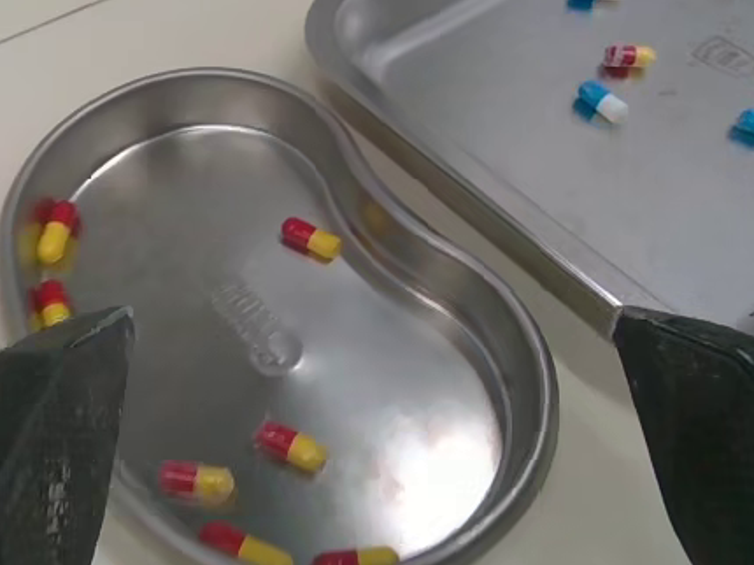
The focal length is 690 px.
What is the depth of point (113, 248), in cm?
20.6
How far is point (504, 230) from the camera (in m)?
0.201
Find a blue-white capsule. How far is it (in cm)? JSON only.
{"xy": [593, 95], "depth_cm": 25.3}
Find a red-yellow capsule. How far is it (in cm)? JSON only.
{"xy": [363, 560], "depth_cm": 15.4}
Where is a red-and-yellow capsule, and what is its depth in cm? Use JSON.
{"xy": [277, 439], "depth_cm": 17.2}
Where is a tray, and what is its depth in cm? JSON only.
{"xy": [395, 351], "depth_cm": 18.7}
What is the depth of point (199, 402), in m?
0.179
